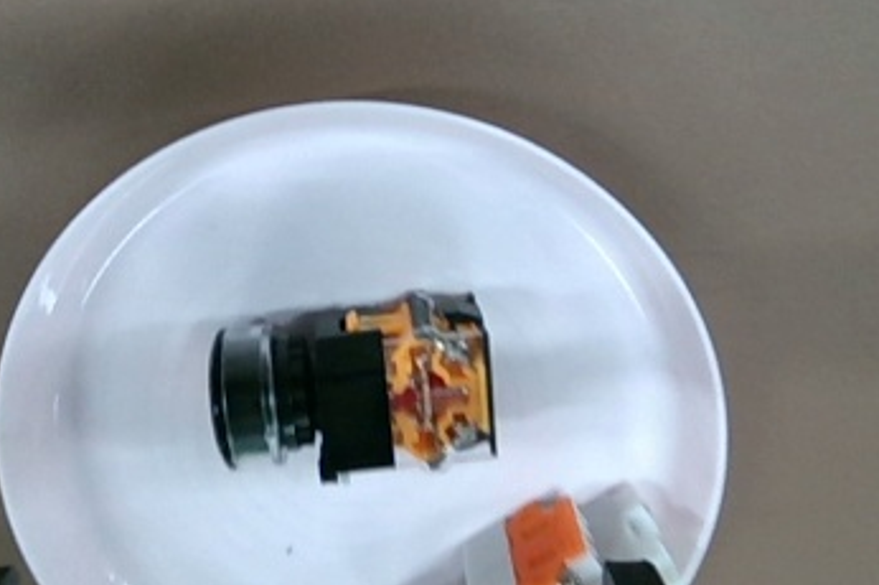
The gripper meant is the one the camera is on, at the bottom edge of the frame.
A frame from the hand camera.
How should I move — left/right, up/down — so the gripper aims at the pink plate at (143, 296), in meters?
Answer: Left by 0.048 meters; up by 0.030 meters.
In the gripper's own coordinates, how far up or down is the orange switch at (354, 390) from its approach axis, in meters?
Answer: Up by 0.013 meters.
Sideways distance, fingertips to the orange switch at (354, 390), in meters?
Answer: Right by 0.006 meters.
How far must the end effector move forward until its tips are level with the pink plate at (143, 296), in meters?
Answer: 0.094 meters.
